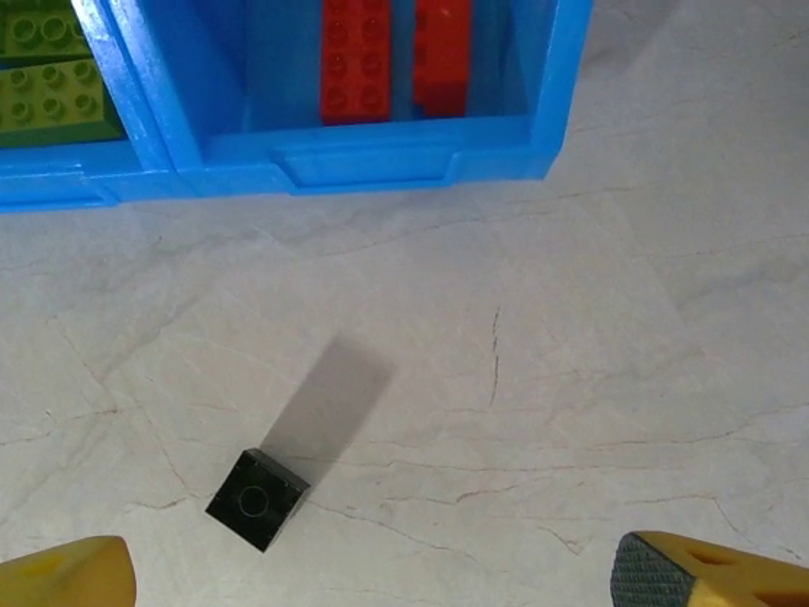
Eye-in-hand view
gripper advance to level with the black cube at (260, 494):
13 cm.
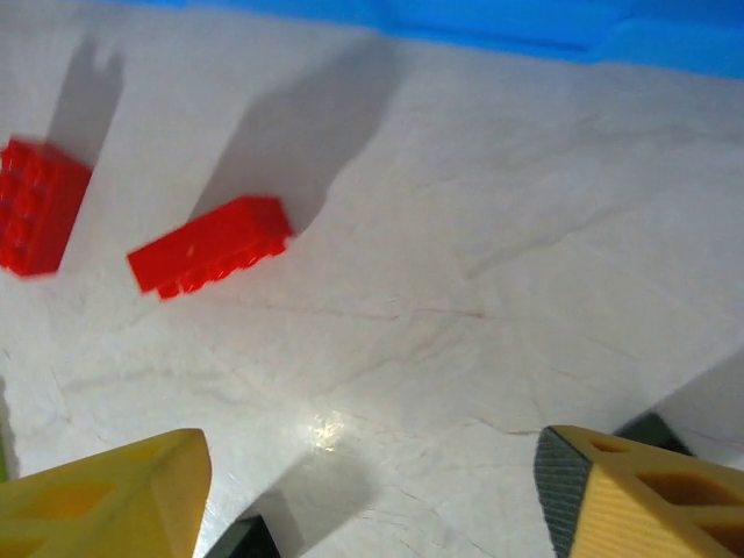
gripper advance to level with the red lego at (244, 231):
10 cm.
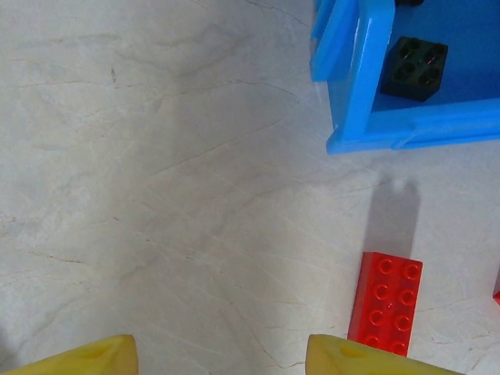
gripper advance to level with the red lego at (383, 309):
11 cm.
